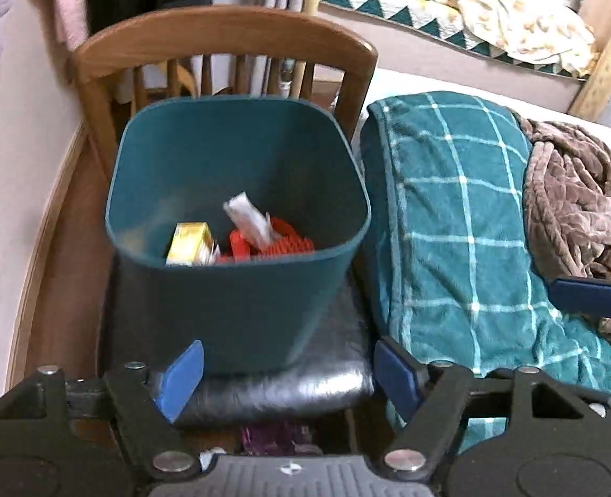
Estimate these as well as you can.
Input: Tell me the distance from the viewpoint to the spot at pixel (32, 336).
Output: About 898 millimeters.
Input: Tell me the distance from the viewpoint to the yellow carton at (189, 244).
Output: About 510 millimeters.
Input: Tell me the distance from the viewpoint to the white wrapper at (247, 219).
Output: About 492 millimeters.
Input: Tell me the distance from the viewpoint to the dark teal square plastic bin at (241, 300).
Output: About 331 millimeters.
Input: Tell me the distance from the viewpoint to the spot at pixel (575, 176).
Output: About 660 millimeters.
